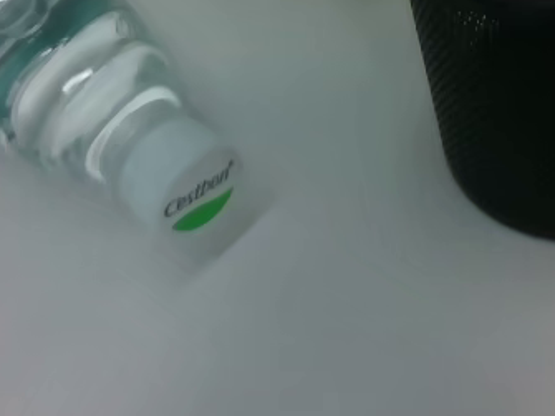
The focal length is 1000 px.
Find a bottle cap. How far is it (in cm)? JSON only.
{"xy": [181, 171], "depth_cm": 27.2}
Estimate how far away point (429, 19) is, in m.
0.225
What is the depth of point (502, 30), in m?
0.208
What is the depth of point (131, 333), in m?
0.296
